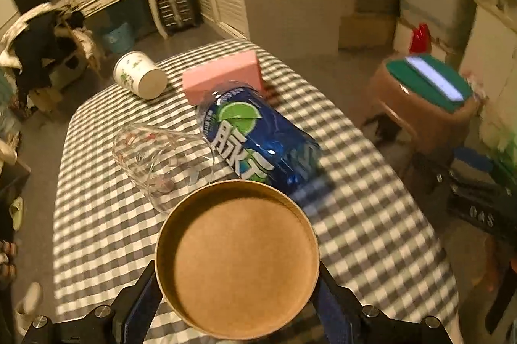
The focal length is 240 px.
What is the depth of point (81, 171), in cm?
27.6
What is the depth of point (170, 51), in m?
1.51
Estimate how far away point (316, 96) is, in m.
0.26
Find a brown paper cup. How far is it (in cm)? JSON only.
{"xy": [237, 249], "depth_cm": 10.6}
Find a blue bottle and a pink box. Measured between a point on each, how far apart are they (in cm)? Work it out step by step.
Blue bottle: at (260, 144), depth: about 16.2 cm
Pink box: at (241, 67), depth: about 22.9 cm
Offset across the image: about 11.0 cm
Depth offset = 22.9 - 16.2 = 6.7 cm
Total distance = sqrt(offset across the image^2 + depth offset^2) = sqrt(11.0^2 + 6.7^2) = 12.9 cm
